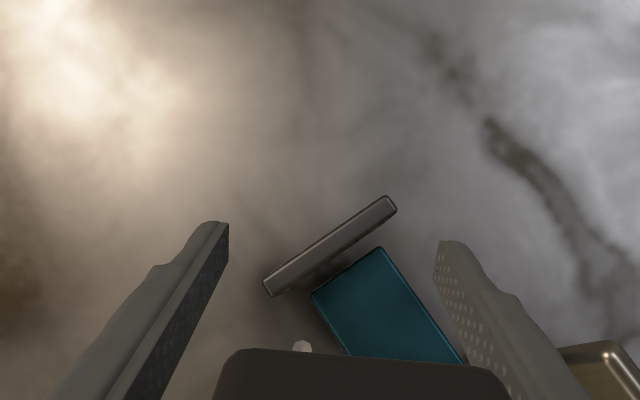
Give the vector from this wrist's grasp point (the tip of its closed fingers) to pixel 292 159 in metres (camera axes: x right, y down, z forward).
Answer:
(-0.017, -0.038, 0.028)

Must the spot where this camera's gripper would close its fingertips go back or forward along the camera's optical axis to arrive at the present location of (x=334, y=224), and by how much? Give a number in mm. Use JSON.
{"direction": "forward", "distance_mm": 22}

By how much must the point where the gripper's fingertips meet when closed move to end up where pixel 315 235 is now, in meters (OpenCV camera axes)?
(-0.007, -0.004, 0.022)

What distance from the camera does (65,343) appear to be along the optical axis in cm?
18.3

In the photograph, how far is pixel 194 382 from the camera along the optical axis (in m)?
0.180

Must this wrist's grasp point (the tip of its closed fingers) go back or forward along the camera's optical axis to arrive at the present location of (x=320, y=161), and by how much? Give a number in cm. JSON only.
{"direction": "forward", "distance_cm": 2.7}

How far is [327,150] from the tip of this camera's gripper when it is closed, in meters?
0.051

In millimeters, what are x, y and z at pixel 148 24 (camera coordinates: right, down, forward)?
(-83, -84, 207)

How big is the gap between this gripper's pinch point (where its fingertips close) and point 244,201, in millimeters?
49

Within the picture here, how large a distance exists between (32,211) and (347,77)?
0.508 feet

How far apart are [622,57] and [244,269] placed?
19.9 cm

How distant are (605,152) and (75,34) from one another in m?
0.253

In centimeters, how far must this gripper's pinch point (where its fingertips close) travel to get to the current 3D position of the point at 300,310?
3.5

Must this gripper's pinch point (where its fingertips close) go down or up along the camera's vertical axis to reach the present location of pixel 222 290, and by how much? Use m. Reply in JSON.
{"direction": "down", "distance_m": 0.019}

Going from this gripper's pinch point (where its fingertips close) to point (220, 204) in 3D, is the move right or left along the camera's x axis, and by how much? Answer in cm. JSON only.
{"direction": "left", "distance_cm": 4.9}

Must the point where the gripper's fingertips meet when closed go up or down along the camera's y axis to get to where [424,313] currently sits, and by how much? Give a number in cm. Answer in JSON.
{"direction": "down", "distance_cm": 2.3}

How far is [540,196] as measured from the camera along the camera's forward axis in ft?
0.625

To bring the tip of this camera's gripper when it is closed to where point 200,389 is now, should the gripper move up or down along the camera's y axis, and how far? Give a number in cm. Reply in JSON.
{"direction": "down", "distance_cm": 5.9}

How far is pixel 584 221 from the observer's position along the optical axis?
0.188 meters

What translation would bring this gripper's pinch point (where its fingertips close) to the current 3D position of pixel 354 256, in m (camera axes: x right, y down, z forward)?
(0.010, 0.005, 0.020)
